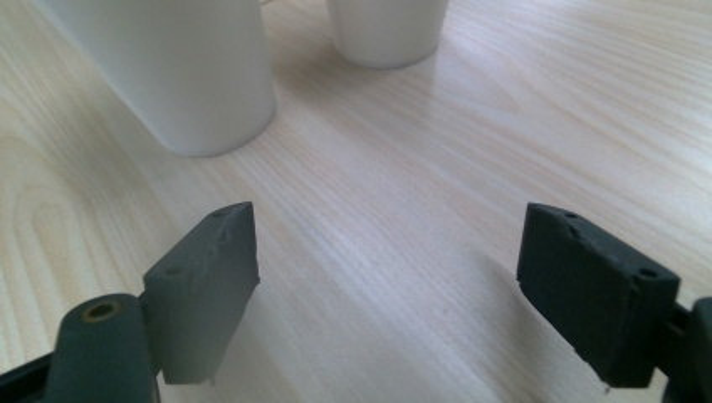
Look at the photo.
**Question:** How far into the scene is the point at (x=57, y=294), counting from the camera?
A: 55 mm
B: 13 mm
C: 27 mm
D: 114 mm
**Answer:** D

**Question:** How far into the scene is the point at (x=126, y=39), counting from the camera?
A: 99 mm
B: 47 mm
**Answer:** A

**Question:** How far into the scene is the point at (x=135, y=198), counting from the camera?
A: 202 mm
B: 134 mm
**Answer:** B

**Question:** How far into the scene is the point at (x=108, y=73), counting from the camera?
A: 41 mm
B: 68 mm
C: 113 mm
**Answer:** C

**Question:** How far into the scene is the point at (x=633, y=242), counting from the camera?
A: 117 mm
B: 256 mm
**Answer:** A

